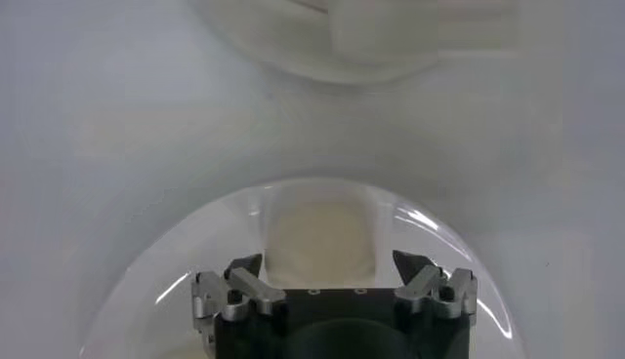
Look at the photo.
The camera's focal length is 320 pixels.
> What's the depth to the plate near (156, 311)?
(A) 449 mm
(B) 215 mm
(B) 215 mm
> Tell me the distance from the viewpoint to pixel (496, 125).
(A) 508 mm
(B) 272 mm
(B) 272 mm
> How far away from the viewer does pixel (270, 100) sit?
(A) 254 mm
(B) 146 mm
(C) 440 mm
(A) 254 mm
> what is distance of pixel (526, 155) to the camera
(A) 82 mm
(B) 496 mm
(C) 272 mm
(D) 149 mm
(C) 272 mm
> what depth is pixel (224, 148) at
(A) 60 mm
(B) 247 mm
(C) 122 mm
(B) 247 mm
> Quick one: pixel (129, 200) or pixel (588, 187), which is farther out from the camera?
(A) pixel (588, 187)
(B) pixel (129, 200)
(A) pixel (588, 187)
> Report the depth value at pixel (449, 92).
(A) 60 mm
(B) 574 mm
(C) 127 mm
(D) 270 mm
(D) 270 mm
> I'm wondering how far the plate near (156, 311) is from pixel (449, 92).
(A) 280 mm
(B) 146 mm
(A) 280 mm
